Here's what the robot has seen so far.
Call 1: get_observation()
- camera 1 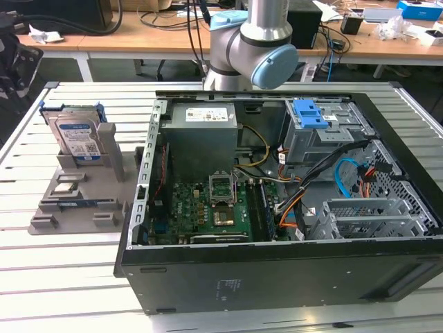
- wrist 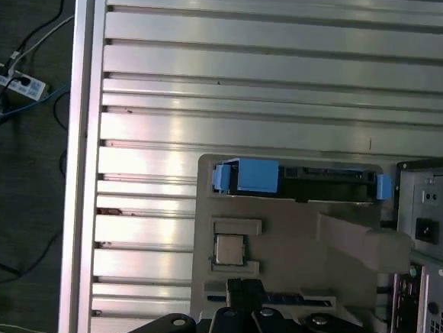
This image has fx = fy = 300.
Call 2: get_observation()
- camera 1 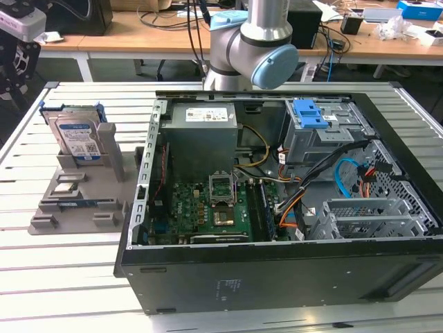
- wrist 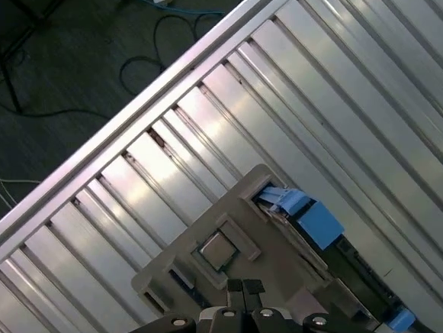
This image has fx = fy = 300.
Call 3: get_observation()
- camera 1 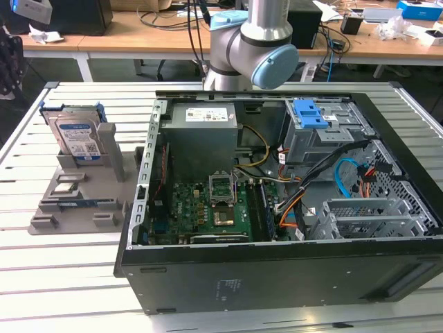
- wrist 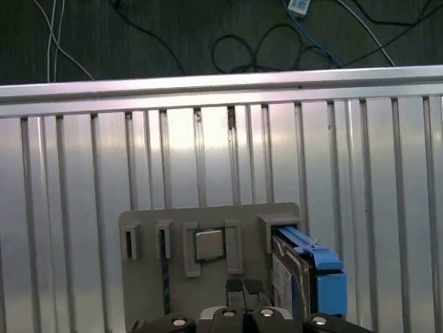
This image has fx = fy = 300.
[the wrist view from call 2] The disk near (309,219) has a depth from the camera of twenty centimetres.
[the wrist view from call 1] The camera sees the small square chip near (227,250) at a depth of thirty-three centimetres.
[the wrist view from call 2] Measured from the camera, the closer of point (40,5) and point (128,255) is point (128,255).
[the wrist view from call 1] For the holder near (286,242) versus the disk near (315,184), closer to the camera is the disk.
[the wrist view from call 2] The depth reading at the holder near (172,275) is thirty-two centimetres.
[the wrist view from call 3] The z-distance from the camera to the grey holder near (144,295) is thirty-four centimetres.
